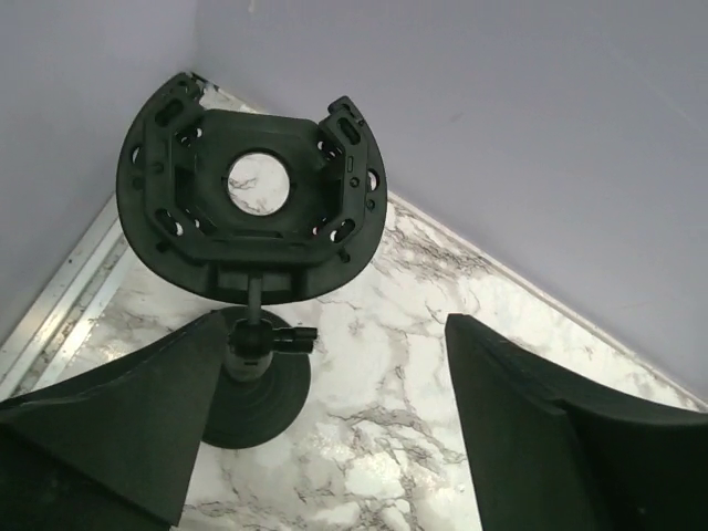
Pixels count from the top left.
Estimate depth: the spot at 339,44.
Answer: The camera is 32.0 centimetres from the spot at 339,44.
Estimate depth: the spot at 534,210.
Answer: The camera is 40.4 centimetres from the spot at 534,210.
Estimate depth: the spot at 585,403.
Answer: The camera is 7.3 centimetres from the spot at 585,403.
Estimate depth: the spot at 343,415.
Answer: The camera is 38.4 centimetres from the spot at 343,415.
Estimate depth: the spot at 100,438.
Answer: The camera is 7.6 centimetres from the spot at 100,438.
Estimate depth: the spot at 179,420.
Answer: The camera is 11.0 centimetres from the spot at 179,420.
